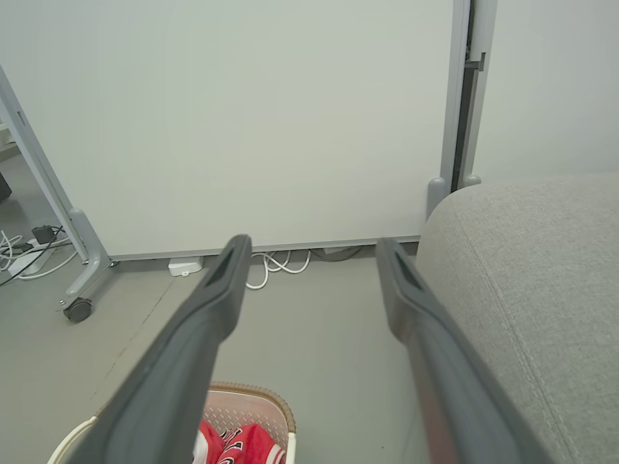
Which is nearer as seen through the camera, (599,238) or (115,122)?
(599,238)

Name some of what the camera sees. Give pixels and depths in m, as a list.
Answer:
- clothing (241, 441): 0.404 m
- basket (248, 413): 0.456 m
- seat (603, 289): 0.246 m

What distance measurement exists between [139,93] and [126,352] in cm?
58.9

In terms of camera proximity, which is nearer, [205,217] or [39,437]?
[39,437]

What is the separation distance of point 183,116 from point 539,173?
83.3cm

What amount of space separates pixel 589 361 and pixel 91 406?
0.79 m

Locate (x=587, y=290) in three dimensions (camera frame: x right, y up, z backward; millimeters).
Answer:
(234, -49, -250)

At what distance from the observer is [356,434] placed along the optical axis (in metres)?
0.51

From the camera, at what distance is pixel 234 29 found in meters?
0.60

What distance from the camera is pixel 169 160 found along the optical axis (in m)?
0.76

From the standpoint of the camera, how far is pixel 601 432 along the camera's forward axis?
0.575 feet

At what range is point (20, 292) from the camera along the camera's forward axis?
980mm

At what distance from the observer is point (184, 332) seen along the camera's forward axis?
0.07 meters

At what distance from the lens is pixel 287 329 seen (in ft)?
2.36

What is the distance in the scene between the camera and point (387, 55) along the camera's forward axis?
0.61 meters

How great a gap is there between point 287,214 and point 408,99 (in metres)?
0.40

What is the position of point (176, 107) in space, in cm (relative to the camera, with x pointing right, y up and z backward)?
(-29.7, 27.6, -69.4)

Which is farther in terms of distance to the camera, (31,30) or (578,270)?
(31,30)
